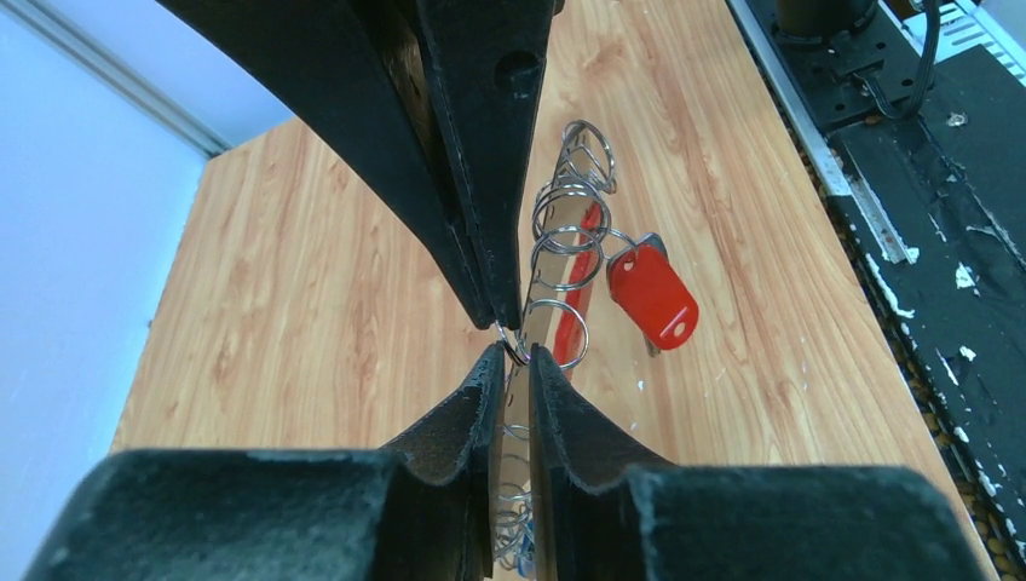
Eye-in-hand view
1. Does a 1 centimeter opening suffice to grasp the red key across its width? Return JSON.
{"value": false}
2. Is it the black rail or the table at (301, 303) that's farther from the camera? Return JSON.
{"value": "table"}
